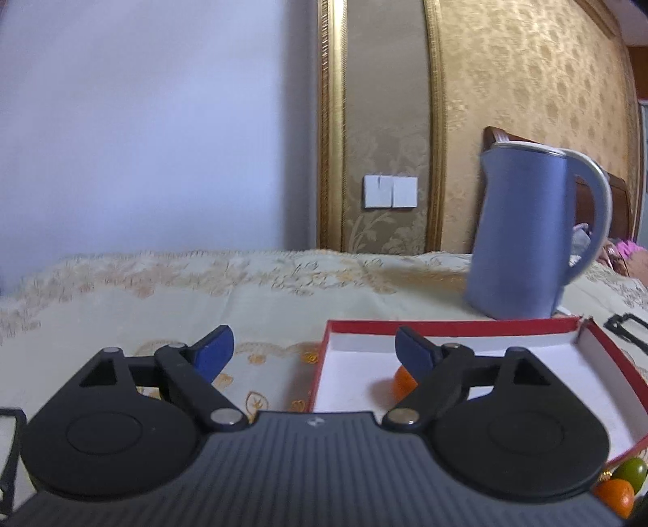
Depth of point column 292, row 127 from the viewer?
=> About 815 mm from the camera.
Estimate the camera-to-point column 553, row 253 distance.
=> Roughly 294 mm.
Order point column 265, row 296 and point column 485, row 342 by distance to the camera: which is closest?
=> Point column 485, row 342 is the nearer one.
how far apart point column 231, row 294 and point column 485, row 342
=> approx 330 mm
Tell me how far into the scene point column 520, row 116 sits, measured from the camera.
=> Roughly 957 mm.
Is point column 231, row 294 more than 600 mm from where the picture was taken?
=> Nope.
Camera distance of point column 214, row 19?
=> Around 657 mm.
